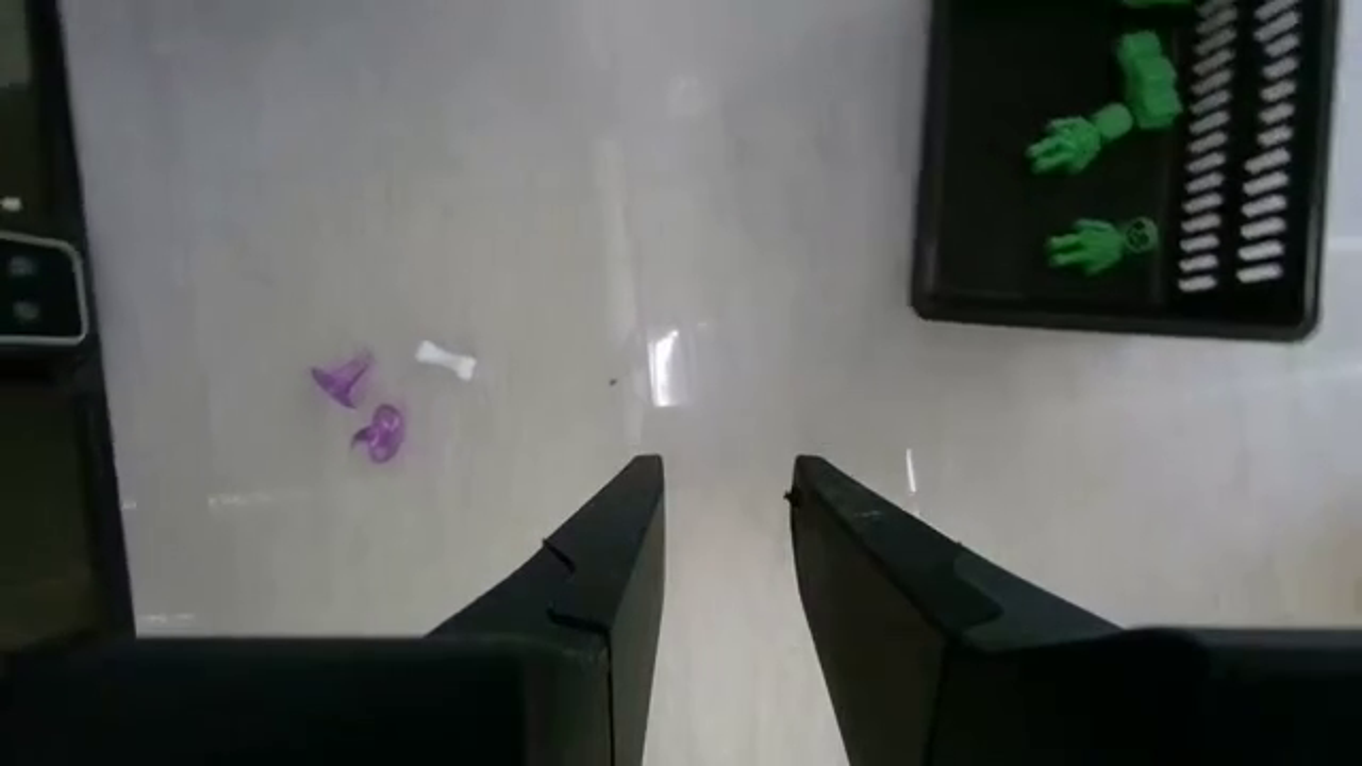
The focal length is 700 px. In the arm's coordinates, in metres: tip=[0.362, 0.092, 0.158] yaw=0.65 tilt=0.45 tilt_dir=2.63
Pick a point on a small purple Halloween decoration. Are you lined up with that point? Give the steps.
Small purple Halloween decoration: pixel (379, 435)
Going straight down, the gripper lands at: (784, 449)
Offset right in the image: about -0.163 m
Offset up in the image: about 0.005 m
Image right, in the arm's axes = (cos(yaw), sin(yaw)) = (cos(0.65), sin(0.65)) = (0.796, 0.605)
Image up, in the arm's axes = (-sin(yaw), cos(yaw)) = (-0.605, 0.796)
Move = offset right * image right + offset up * image up = -0.163 * (0.796, 0.605) + 0.005 * (-0.605, 0.796) = (-0.133, -0.095) m
New position = tip + move = (0.362, 0.092) + (-0.133, -0.095) = (0.229, -0.003) m
Length of the move = sqrt((-0.133)^2 + (-0.095)^2) = 0.163 m
Lined up (within 0.02 m)? 0.163 >= 0.02, so no
